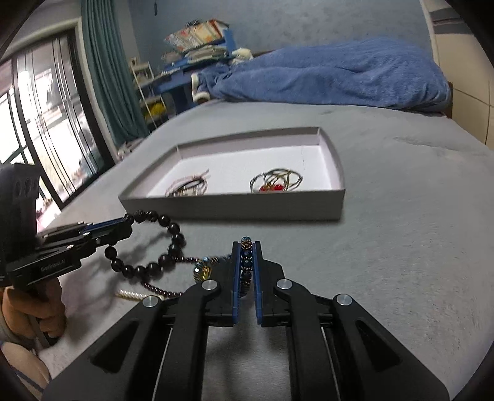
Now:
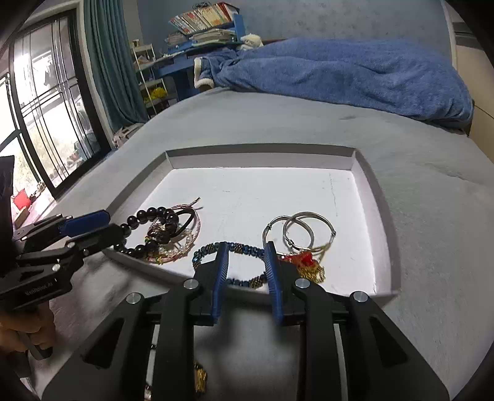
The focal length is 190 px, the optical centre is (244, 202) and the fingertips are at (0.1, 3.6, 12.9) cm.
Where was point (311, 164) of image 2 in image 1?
[289, 144]
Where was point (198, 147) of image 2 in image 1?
[203, 139]
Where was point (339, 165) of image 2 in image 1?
[309, 142]
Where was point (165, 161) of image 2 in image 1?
[174, 153]
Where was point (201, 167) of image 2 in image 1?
[205, 155]
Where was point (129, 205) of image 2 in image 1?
[142, 191]
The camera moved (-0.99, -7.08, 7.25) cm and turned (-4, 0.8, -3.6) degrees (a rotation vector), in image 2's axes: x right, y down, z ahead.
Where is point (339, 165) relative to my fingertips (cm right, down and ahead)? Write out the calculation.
In image 1: (309, 142)
Lens distortion: too large to triangulate
Depth ≈ 22.9 cm
Right of the camera ≈ 12.7 cm
Down from the camera ≈ -4.9 cm
Offset = (right, down, depth) - fingertips = (12.7, -4.9, 22.9) - (0.1, 3.6, 12.9) = (12.6, -8.5, 10.0) cm
Would closing now pinch that exact spot? no
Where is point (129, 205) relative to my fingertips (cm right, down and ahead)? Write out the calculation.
In image 1: (142, 191)
Lens distortion: too large to triangulate
Depth ≈ 22.5 cm
Right of the camera ≈ -15.6 cm
Down from the camera ≈ 0.5 cm
Offset = (right, down, depth) - fingertips = (-15.6, 0.5, 22.5) - (0.1, 3.6, 12.9) = (-15.7, -3.1, 9.6) cm
Would closing now pinch that exact spot? no
